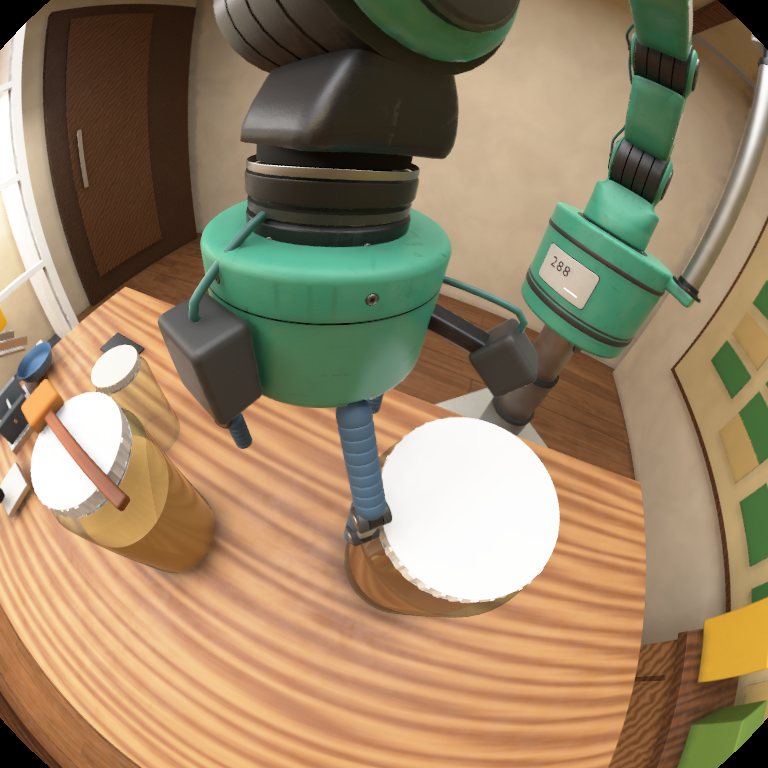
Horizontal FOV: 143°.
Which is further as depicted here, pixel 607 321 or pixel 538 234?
pixel 538 234

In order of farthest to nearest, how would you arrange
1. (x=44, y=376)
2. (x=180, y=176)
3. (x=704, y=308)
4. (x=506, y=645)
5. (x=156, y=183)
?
(x=180, y=176) → (x=156, y=183) → (x=704, y=308) → (x=44, y=376) → (x=506, y=645)

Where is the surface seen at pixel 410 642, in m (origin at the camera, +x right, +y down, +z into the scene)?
(0.040, 0.389, 0.346)

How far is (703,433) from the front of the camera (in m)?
1.005

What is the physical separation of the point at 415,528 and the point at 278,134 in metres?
0.219

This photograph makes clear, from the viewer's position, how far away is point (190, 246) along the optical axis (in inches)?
103.15

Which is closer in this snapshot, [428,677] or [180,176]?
[428,677]

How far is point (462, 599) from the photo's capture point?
0.163m

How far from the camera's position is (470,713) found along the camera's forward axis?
0.854ft

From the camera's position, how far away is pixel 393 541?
0.608ft

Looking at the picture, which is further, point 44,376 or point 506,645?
point 44,376

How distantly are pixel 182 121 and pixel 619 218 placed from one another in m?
3.495

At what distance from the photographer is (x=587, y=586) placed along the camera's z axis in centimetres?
41.4

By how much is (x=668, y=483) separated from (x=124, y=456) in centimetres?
222.9

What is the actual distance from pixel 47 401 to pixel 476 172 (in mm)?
2381

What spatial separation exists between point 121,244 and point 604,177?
3.902 meters

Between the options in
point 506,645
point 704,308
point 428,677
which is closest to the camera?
point 428,677

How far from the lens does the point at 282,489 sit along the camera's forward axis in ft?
1.593

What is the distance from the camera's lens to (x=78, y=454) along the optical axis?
0.174 metres

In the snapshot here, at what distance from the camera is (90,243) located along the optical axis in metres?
1.513

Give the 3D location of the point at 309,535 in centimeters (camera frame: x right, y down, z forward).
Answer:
(-12.0, 24.3, 44.2)

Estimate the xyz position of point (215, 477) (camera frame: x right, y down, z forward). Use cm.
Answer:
(-30.0, 16.6, 47.2)

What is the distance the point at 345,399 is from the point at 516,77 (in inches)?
94.08
